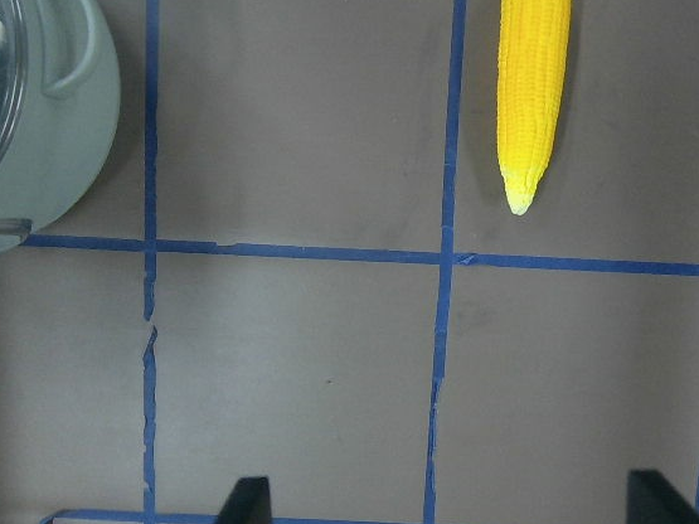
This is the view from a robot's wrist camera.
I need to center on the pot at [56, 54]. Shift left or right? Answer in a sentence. To reach the pot at [56, 54], the hand has to go left.
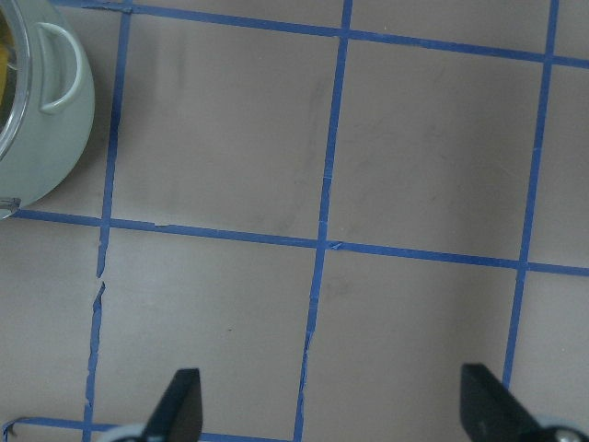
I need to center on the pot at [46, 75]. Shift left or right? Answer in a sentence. To reach the pot at [46, 75], the hand has to go left.
